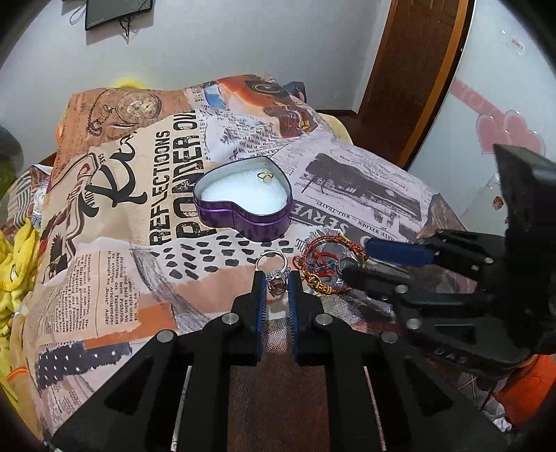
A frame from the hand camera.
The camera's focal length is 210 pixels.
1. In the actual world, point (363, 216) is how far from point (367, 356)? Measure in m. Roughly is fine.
0.18
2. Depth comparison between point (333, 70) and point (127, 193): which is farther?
point (333, 70)
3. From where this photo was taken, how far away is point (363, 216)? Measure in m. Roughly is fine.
0.23
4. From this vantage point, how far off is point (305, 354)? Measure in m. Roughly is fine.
0.07
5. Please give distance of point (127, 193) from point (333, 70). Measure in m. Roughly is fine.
1.95
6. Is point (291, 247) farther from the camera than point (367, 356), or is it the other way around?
point (291, 247)
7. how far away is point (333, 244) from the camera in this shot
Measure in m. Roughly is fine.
0.20
